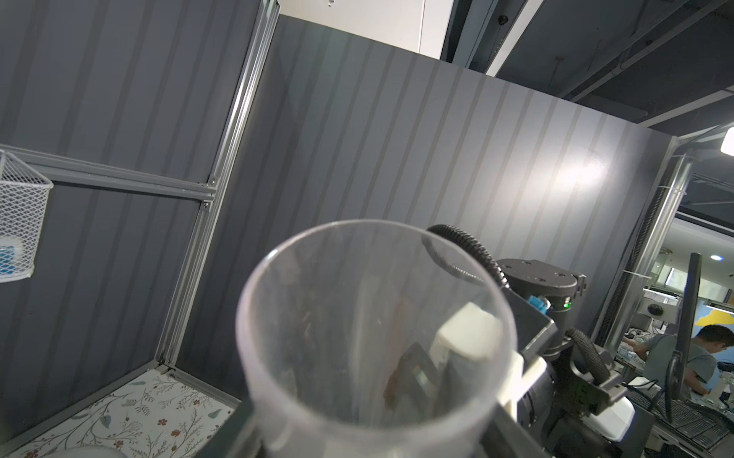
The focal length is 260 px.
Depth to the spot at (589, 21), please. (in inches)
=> The spot at (589, 21) sits about 95.6 inches away.
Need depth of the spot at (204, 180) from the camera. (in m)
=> Roughly 0.668 meters from the viewpoint.
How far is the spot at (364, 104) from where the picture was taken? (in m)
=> 0.648 meters, roughly.
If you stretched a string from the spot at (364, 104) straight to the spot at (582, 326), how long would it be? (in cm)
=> Just about 72.4 centimeters.
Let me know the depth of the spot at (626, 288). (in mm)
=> 568 millimeters, roughly.
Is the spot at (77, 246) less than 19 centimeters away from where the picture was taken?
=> no
